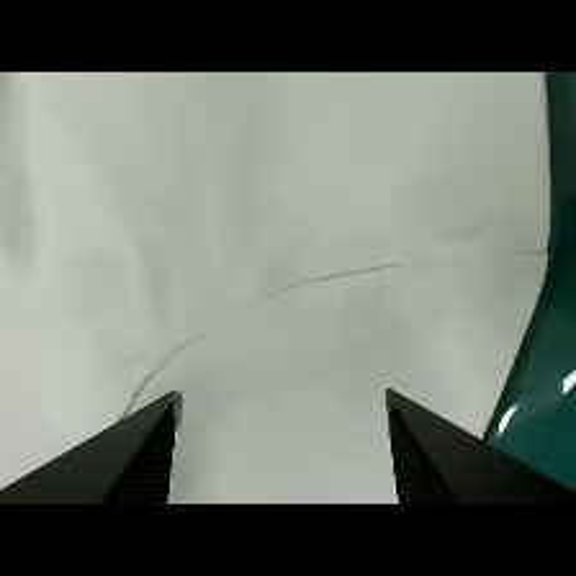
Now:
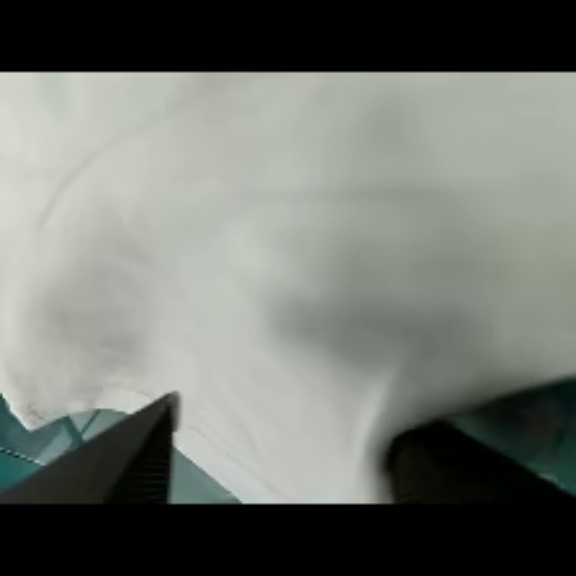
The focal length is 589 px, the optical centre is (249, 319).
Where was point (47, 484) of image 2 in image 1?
on the gripper
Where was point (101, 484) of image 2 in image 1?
on the gripper
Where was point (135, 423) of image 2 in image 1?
on the gripper
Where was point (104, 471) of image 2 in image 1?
on the gripper
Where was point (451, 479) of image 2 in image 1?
on the gripper
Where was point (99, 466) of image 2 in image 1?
on the gripper
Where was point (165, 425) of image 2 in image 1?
on the gripper
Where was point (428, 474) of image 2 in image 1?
on the gripper
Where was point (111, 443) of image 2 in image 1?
on the gripper
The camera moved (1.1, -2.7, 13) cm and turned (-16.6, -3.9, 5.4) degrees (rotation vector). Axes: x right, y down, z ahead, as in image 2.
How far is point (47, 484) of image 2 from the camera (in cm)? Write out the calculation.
Same point in image 1: it moves with the camera, so can't triangulate
Depth ≈ 10.9 cm
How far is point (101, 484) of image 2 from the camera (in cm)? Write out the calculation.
Same point in image 1: it moves with the camera, so can't triangulate
Depth ≈ 11.2 cm
